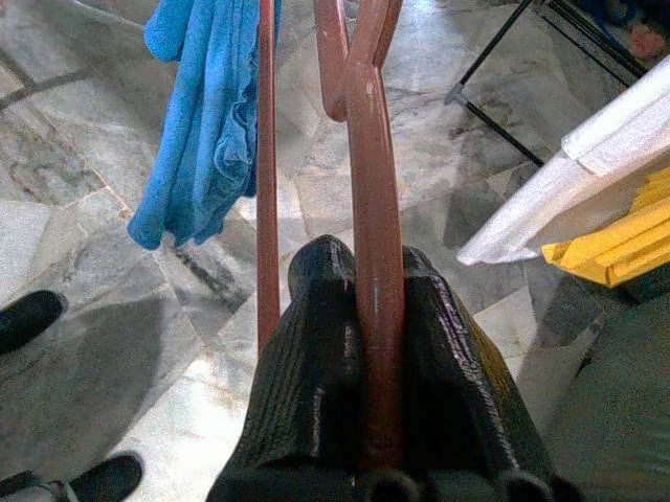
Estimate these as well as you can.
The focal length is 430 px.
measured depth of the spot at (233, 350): 78.5 cm
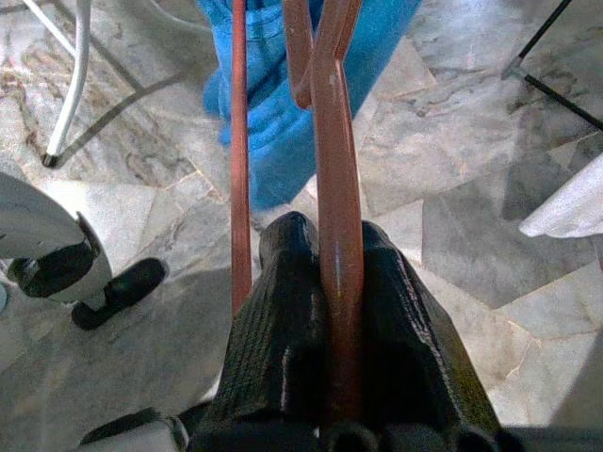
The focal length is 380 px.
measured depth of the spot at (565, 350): 82.7 cm
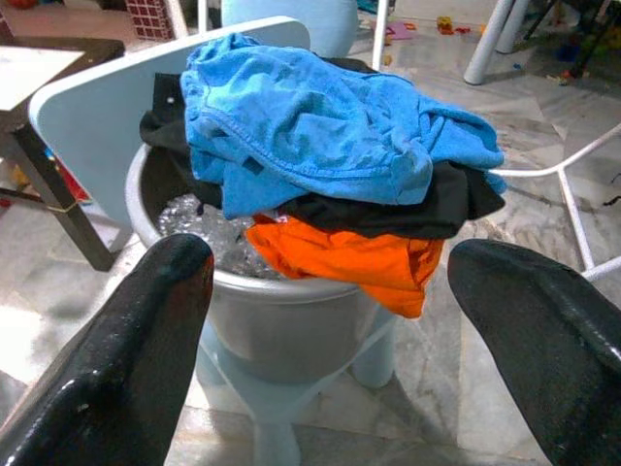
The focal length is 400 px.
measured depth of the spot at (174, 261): 8.2 cm
